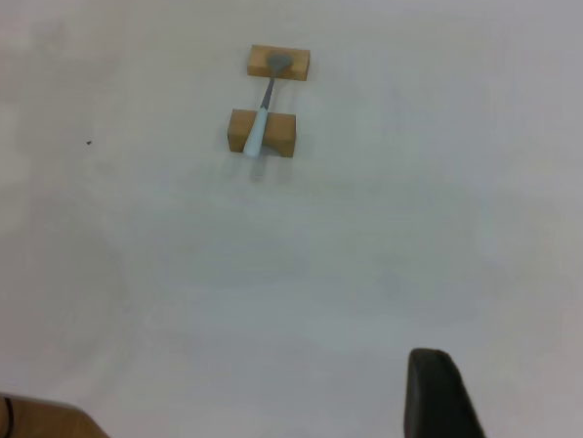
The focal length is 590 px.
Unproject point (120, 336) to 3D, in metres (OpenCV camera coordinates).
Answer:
(-0.137, 0.095, 0.477)

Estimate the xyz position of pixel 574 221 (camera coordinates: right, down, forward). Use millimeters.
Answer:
(244, 2, 518)

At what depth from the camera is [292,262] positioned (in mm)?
506

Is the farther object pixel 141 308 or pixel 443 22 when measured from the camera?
pixel 443 22

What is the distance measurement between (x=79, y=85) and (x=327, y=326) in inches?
14.05

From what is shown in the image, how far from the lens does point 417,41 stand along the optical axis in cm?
62.9

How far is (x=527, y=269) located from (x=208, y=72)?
361 mm

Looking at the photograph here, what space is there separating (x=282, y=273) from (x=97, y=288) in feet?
0.512

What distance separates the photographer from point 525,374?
0.454 meters

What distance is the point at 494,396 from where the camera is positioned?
446 millimetres

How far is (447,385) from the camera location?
10.5 centimetres

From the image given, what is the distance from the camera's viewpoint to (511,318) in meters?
0.476

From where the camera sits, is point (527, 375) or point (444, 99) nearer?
point (527, 375)

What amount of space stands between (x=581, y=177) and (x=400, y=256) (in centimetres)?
18.5

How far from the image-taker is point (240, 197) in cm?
54.1

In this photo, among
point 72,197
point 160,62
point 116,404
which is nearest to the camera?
point 116,404

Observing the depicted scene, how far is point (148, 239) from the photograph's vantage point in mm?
522

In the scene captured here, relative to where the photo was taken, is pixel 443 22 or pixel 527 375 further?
pixel 443 22

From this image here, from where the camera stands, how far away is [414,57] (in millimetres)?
618

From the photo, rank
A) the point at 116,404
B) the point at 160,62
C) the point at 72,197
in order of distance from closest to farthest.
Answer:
the point at 116,404 < the point at 72,197 < the point at 160,62

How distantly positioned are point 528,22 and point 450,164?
20.7cm

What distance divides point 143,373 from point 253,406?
0.090 metres

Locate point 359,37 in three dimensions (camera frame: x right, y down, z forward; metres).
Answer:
(0.072, -0.192, 0.634)
